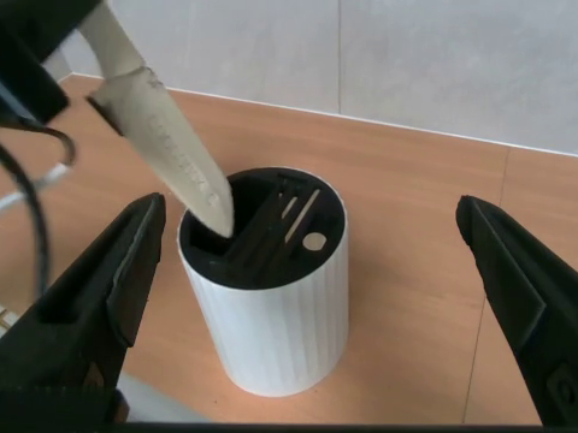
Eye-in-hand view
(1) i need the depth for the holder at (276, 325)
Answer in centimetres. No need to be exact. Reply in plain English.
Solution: Along the camera's viewing axis, the holder at (276, 325) is 34 centimetres out.
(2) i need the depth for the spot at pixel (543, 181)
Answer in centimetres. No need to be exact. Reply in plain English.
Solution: The camera sees the spot at pixel (543, 181) at a depth of 64 centimetres.
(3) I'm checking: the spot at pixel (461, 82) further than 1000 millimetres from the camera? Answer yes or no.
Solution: No.
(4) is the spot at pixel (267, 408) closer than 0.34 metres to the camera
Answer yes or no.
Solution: No.
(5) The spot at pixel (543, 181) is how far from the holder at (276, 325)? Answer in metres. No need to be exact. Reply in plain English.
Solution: The vector from the holder at (276, 325) to the spot at pixel (543, 181) has a length of 0.54 metres.
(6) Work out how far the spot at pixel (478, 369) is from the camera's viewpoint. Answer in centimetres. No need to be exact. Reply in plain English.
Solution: The spot at pixel (478, 369) lies at roughly 44 centimetres from the camera.
